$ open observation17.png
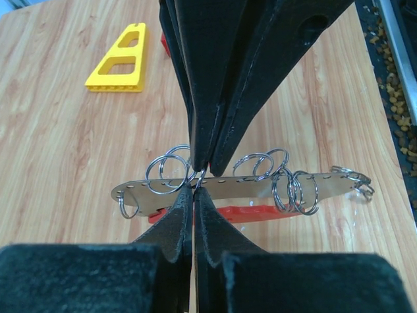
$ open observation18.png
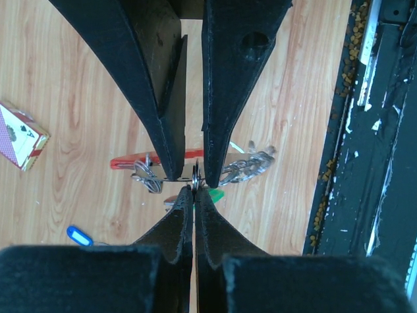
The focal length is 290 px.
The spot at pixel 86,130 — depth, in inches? 16.6 in
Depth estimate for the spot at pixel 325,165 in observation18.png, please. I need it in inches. 15.9 in
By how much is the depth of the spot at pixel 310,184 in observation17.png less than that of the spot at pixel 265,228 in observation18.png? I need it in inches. 9.4 in
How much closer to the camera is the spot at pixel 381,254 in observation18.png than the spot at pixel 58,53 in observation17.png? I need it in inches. 4.7 in
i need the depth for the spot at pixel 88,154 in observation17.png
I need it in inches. 15.0 in
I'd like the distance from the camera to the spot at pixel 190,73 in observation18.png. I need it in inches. 15.7 in
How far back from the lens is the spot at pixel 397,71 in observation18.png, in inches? 14.6 in
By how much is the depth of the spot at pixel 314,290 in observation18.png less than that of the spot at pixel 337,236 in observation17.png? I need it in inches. 8.8 in
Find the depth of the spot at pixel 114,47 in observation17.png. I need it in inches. 17.4 in
